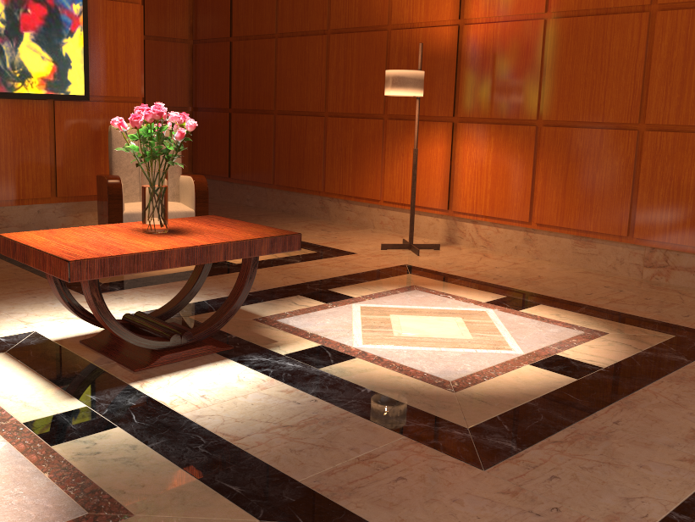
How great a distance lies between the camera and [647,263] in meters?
5.40

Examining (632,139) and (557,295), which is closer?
(557,295)

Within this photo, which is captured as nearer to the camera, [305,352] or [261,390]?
[261,390]

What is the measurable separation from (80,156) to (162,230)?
2.89 meters

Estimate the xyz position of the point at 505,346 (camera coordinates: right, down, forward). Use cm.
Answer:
(78, 42, 374)

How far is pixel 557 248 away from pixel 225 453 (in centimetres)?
403

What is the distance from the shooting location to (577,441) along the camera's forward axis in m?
2.70

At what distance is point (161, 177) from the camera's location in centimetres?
337

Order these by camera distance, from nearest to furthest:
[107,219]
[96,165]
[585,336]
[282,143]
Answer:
[585,336], [107,219], [96,165], [282,143]

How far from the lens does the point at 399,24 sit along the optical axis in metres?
6.69

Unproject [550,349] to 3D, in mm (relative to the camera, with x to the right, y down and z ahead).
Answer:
(993, 431, 3721)

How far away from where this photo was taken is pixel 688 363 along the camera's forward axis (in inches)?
141

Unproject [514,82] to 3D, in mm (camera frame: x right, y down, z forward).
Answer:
(1314, -1406, 5914)

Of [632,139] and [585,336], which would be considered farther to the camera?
[632,139]

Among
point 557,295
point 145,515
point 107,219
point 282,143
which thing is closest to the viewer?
point 145,515

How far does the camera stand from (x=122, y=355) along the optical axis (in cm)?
334

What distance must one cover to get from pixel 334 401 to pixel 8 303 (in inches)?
86.9

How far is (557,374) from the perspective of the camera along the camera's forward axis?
11.1 ft

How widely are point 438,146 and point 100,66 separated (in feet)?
9.48

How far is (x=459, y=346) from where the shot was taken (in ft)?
12.2

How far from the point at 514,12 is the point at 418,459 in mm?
4363

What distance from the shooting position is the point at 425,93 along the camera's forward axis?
21.5ft

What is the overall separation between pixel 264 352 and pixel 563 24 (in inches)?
142
